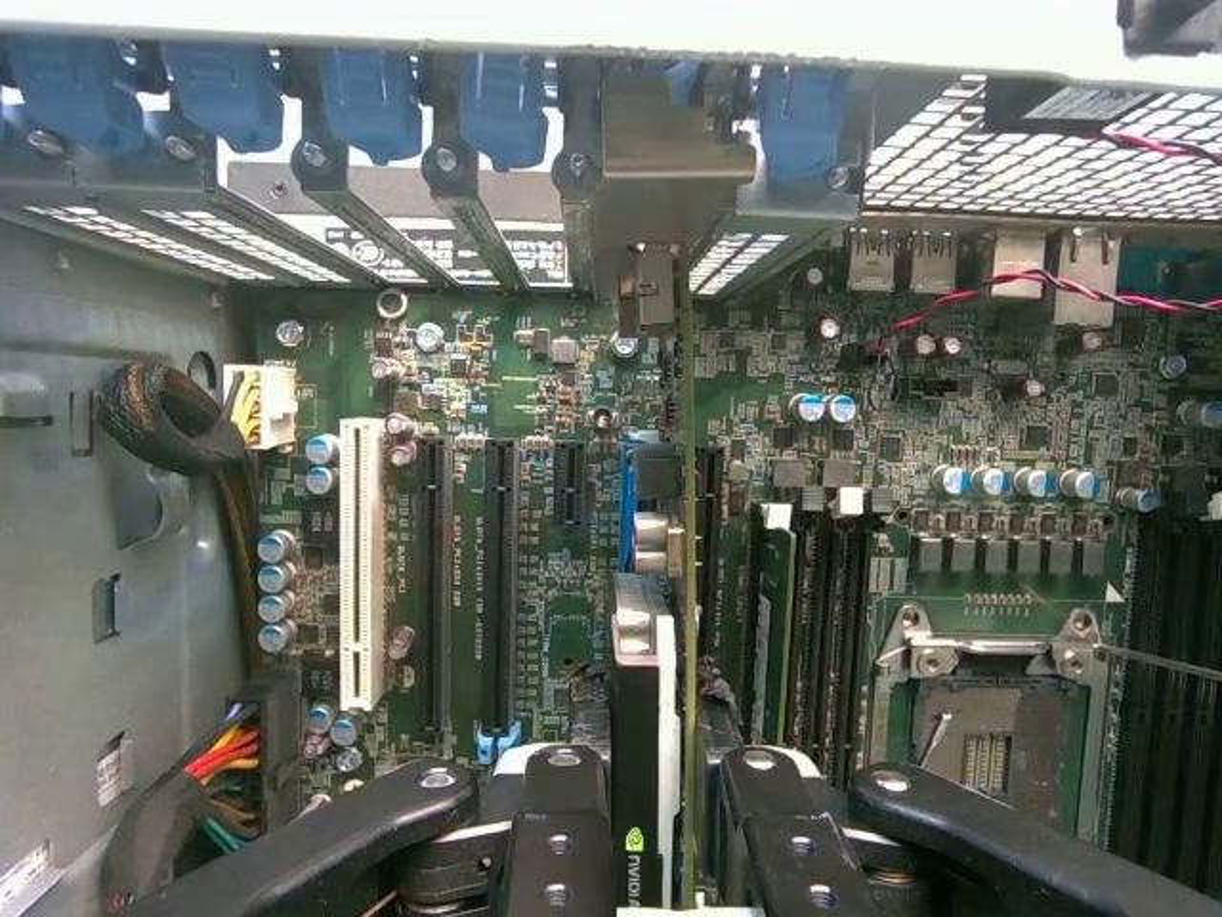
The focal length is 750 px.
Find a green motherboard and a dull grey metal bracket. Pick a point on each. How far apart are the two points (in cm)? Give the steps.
Green motherboard: at (554, 384), depth ~ 22.8 cm
Dull grey metal bracket: at (659, 172), depth ~ 11.6 cm
Offset in the image plane ~ 3.2 cm
Depth offset = 22.8 - 11.6 = 11.2 cm
Total distance = sqrt(offset in the image plane**2 + depth offset**2) = sqrt(3.2**2 + 11.2**2) = 11.6 cm
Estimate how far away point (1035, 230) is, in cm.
19.7
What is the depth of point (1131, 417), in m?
0.23
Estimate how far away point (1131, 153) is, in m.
0.14
